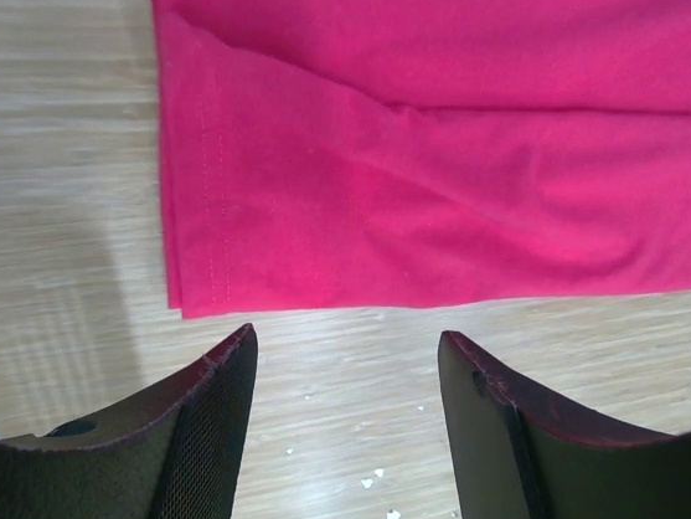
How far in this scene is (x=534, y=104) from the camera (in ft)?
0.777

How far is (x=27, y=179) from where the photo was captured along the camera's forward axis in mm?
198

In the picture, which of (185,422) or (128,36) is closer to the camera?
(185,422)

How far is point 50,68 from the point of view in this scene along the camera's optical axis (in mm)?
187

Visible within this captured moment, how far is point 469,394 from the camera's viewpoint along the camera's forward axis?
10.9 centimetres

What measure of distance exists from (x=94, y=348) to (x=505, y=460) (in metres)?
0.206

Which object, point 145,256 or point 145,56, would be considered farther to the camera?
point 145,256

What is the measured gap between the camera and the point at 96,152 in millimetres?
201

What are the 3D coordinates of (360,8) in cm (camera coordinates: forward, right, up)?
(20.4, 0.6, 10.4)

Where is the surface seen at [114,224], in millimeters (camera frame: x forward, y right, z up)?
(212, -99, 15)

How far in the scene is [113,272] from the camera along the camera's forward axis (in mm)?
219

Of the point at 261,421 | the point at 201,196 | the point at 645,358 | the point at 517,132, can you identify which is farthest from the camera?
the point at 645,358

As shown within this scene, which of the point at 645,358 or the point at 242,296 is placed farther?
the point at 645,358

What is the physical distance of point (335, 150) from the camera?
0.222m

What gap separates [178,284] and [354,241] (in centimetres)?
8.5

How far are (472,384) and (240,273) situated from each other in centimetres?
14.8

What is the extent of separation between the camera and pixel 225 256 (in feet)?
0.740

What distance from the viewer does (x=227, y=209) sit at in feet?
0.721

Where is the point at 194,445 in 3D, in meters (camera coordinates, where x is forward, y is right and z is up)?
(0.088, -0.028, -0.034)

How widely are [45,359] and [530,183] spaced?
0.818 ft

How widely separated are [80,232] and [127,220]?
2.0 centimetres

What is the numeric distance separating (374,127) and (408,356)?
12.9 cm

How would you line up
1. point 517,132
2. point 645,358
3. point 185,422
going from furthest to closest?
point 645,358 > point 517,132 > point 185,422
